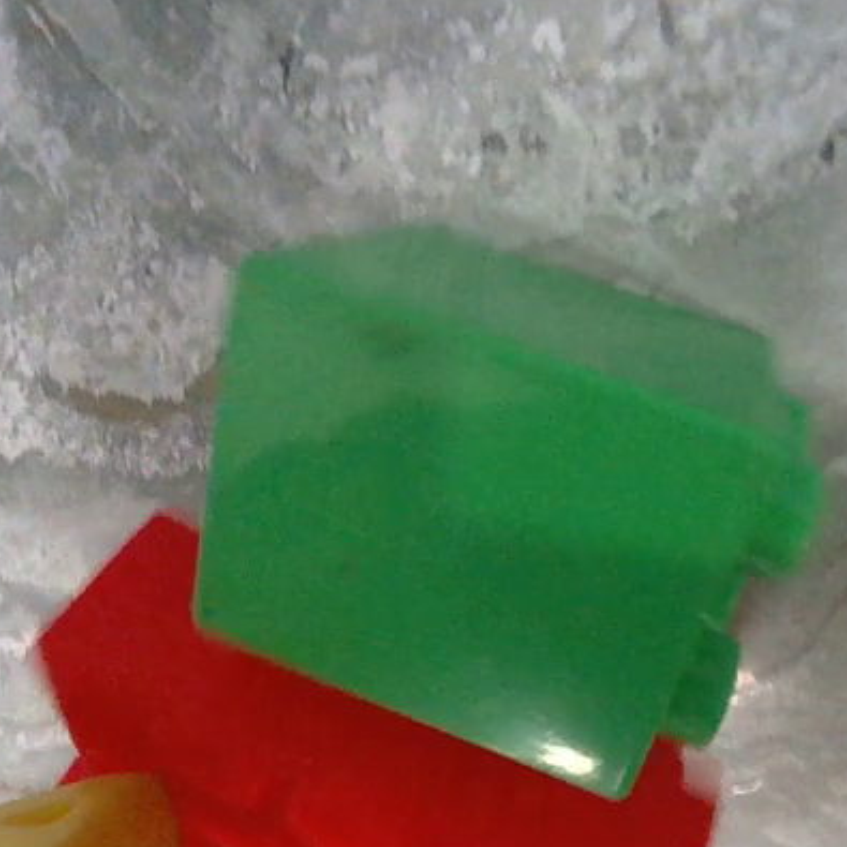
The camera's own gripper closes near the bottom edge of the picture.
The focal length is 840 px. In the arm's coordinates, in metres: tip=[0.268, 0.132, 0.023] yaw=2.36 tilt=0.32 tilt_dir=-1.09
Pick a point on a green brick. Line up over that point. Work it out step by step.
Green brick: at (496, 494)
Going straight down, the gripper lands at: (526, 809)
Error right in the picture ≈ 0.004 m
Error up in the picture ≈ 0.045 m
Picture right, in the arm's axes = (cos(yaw), sin(yaw)) = (cos(2.36), sin(2.36)) = (-0.710, 0.704)
Picture up, in the arm's axes = (-sin(yaw), cos(yaw)) = (-0.704, -0.710)
Move = error right × picture right + error up × picture up = 0.004 × (-0.710, 0.704) + 0.045 × (-0.704, -0.710) = (-0.035, -0.029) m
Target = tip + move = (0.268, 0.132) + (-0.035, -0.029) = (0.233, 0.103) m
Length of the move = √((-0.035)² + (-0.029)²) = 0.045 m
Lined up already (within 0.02 m)? 0.045 ≥ 0.02, so no
